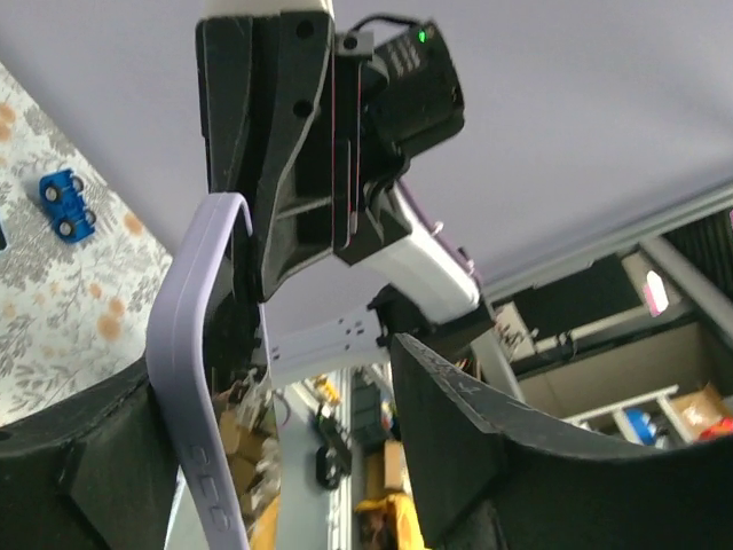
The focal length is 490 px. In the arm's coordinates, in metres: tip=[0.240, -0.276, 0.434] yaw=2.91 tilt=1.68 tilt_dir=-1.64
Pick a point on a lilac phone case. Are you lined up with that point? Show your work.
Lilac phone case: pixel (175, 323)
Going straight down, the gripper lands: left of the image
Gap right in the image ~ -0.044 m (as if seen from straight overhead; perspective puts the point's pixel right of the landing spot)
Gap up in the image ~ -0.031 m
Image right, in the arm's axes = (cos(yaw), sin(yaw)) = (cos(2.91), sin(2.91)) = (-0.973, 0.230)
Image up, in the arm's axes = (-sin(yaw), cos(yaw)) = (-0.230, -0.973)
Move = gap right * image right + gap up * image up = -0.044 * (-0.973, 0.230) + (-0.031) * (-0.230, -0.973) = (0.050, 0.020) m
Goal = tip + move = (0.240, -0.276) + (0.050, 0.020) = (0.290, -0.256) m
Length of the move = sqrt(0.050**2 + 0.020**2) = 0.054 m
Lined up (within 0.02 m)? 0.054 >= 0.02, so no
